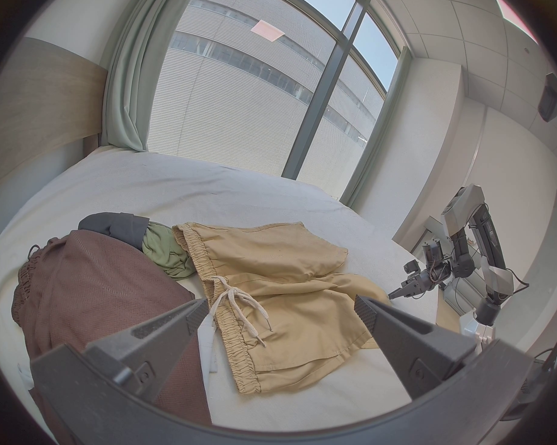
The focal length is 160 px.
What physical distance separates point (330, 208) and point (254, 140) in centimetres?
84.6

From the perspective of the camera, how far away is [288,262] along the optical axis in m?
0.32

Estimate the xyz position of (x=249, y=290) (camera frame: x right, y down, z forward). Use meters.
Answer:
(-0.051, 0.121, 0.262)

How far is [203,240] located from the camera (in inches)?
10.60

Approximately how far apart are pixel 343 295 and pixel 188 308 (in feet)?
1.08

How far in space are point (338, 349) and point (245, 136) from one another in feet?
4.53

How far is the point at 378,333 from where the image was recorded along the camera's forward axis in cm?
6.1

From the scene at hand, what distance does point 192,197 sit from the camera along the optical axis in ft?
1.62

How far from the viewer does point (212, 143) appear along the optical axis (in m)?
1.06

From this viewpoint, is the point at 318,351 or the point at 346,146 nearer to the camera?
the point at 318,351

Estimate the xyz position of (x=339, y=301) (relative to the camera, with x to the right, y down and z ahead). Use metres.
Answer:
(0.130, 0.171, 0.303)

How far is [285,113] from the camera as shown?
1.22 meters

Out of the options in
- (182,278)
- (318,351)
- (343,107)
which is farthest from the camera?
(343,107)

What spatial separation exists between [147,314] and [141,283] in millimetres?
53

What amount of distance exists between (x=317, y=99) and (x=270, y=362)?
5.700 ft

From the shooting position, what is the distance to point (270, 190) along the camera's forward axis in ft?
2.95

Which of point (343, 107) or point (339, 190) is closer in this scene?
point (343, 107)

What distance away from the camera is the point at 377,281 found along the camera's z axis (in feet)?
1.53

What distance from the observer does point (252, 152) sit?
1281 mm

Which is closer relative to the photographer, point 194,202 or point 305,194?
point 194,202

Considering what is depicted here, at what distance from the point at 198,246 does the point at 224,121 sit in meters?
1.14

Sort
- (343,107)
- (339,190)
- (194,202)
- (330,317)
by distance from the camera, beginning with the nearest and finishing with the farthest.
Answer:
(330,317), (194,202), (343,107), (339,190)

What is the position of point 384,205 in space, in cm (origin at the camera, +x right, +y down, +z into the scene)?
(136.8, -21.9, 178.4)
